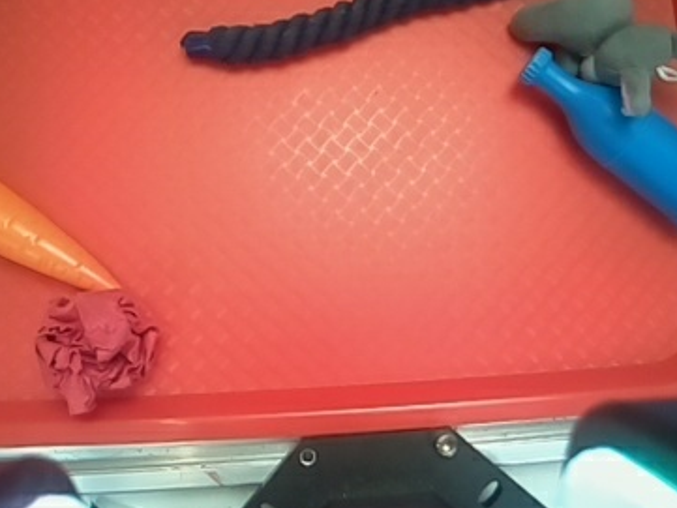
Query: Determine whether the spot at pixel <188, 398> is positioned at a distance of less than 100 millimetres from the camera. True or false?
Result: false
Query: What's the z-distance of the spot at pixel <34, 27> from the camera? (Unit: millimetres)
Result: Maybe 296 millimetres.
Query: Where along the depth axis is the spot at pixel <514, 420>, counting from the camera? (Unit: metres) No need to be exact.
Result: About 0.28 metres.
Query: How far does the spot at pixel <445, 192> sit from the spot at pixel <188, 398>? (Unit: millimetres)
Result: 155 millimetres
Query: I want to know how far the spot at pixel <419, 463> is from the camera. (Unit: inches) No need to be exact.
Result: Roughly 11 inches from the viewpoint.
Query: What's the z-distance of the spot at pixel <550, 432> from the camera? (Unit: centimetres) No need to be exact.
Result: Roughly 29 centimetres from the viewpoint.
